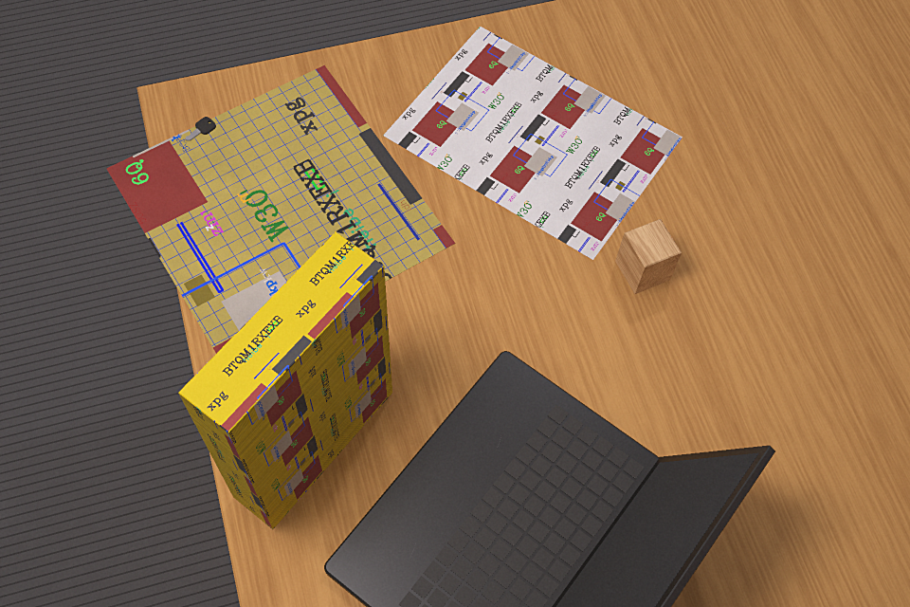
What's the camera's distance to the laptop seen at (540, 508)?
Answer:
Approx. 1092 mm.
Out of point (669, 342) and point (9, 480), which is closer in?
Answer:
Point (669, 342).
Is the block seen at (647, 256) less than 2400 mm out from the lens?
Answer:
Yes.
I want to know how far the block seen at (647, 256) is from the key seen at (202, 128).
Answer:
Approx. 552 mm.
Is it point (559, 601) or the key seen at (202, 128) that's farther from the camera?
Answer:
The key seen at (202, 128).
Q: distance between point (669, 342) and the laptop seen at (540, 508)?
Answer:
Approx. 244 mm.
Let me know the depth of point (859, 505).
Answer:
Approx. 1115 mm.
